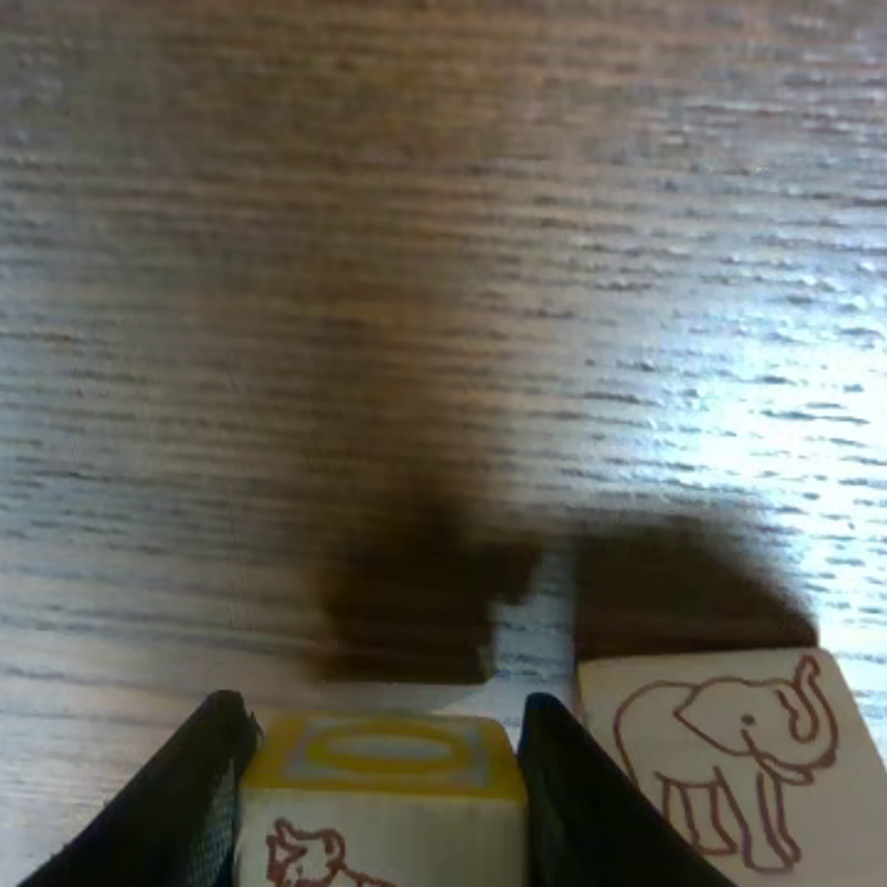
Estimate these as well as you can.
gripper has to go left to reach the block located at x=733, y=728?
No.

